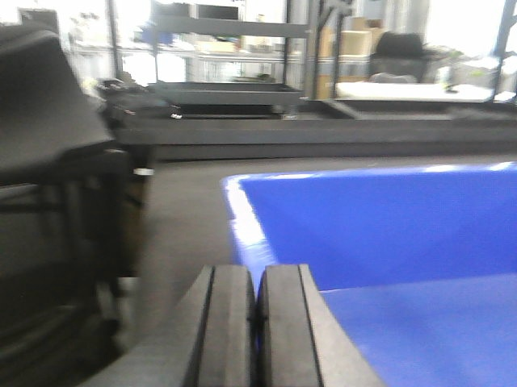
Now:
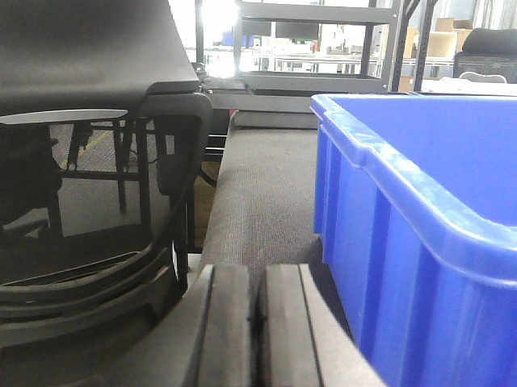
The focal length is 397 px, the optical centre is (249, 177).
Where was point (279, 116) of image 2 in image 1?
[203, 148]
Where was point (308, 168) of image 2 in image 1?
hidden
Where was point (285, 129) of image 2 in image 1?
[209, 160]
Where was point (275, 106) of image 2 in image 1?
[198, 139]
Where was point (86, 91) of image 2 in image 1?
out of view
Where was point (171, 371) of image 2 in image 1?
on the gripper
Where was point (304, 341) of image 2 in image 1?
on the gripper
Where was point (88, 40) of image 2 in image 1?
out of view
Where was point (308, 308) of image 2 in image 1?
on the gripper
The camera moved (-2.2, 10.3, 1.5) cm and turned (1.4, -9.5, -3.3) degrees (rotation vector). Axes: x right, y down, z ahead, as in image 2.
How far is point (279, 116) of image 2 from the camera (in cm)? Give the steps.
Match in image 1: (203, 148)
Lens distortion: small
Without the rotation = (203, 148) rotated by (-1.4, 9.5, 3.3) degrees = (270, 157)
Parallax in y = 157 - 116 = 41 px
Pixels from centre = 157 - 177 = -20 px
Depth = (focal length * move down - pixels from centre * move ahead) / parallax = (397 * 10.3 - (-20) * 1.5) / 41 = (4089.1 - (-30)) / 41 = 4119.1 / 41 = 100.5 cm
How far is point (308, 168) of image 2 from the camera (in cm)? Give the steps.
Match in image 1: hidden, so can't triangulate
Depth by eye: about 71.6 cm
